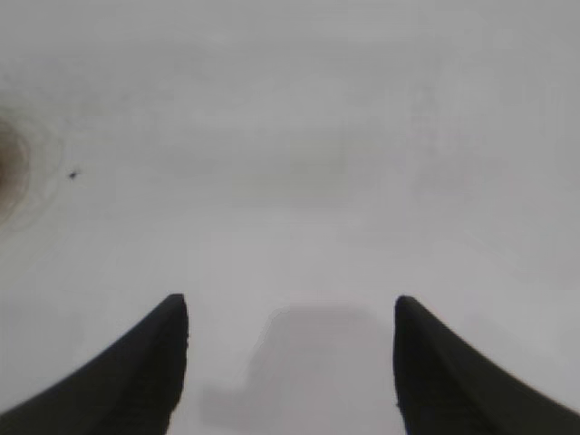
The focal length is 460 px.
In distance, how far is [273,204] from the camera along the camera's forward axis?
0.35 m

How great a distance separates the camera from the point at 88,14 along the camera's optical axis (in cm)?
39.8

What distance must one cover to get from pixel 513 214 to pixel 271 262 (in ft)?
0.58

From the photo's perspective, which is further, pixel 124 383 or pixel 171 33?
pixel 171 33

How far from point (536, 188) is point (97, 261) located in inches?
12.78

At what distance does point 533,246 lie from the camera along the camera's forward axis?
0.33m

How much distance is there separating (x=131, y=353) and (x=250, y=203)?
26.2 cm

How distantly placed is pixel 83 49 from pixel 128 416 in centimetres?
38.5

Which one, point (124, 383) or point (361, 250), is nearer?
point (124, 383)

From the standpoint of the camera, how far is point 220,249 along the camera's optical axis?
1.121 feet

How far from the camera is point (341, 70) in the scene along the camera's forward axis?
1.232ft

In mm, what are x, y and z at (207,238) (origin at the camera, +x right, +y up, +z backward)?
(-63, -23, -345)

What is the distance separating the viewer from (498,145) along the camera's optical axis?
0.35m

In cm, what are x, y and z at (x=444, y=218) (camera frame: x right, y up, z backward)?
(10.9, -0.8, -33.6)

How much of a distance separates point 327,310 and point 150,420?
0.24 metres

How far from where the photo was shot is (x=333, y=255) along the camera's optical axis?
13.15 inches

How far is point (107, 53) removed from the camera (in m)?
0.39

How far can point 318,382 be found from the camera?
1.020ft

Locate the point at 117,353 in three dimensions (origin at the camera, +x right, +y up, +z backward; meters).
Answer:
(-0.034, -0.028, -0.090)

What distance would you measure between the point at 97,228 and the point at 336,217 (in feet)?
0.59

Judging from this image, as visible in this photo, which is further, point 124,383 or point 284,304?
point 284,304
